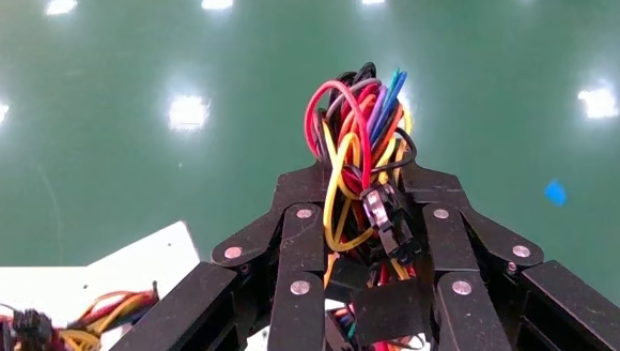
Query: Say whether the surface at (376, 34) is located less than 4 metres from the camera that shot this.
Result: Yes
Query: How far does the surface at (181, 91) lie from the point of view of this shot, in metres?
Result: 1.50
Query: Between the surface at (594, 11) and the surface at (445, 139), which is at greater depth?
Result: surface at (594, 11)
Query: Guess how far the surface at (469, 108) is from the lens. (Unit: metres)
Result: 1.43
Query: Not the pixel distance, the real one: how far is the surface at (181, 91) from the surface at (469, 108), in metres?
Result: 0.92
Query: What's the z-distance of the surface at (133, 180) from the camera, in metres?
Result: 1.30
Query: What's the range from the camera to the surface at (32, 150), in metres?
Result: 1.38
